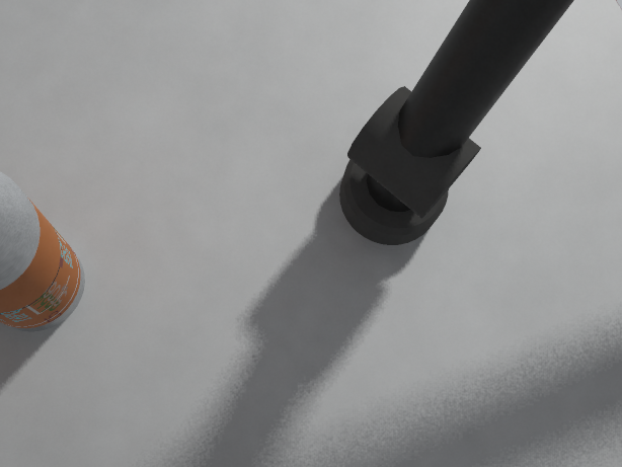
(1) Give me the range from the camera to the spot at pixel column 35, row 197.
(a) 56.8 cm
(b) 87.1 cm
(c) 133.6 cm
Solution: (a) 56.8 cm
(2) Give me the range from the camera to the spot at pixel column 485, row 21.
(a) 18.1 cm
(b) 39.5 cm
Solution: (b) 39.5 cm
(3) Give me the range from the camera to the spot at pixel column 28, row 319.
(a) 140.5 cm
(b) 50.2 cm
(c) 234.9 cm
(d) 84.0 cm
Solution: (b) 50.2 cm
